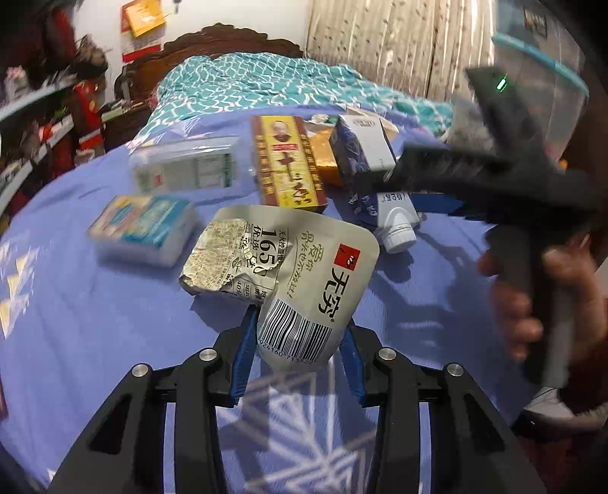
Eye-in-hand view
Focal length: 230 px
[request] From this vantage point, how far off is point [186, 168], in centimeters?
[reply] 20.1 centimeters
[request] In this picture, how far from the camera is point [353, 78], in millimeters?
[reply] 1147 millimeters
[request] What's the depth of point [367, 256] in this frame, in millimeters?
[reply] 97 millimeters
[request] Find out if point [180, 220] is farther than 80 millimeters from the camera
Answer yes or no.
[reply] yes
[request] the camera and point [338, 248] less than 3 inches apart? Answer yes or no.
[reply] no
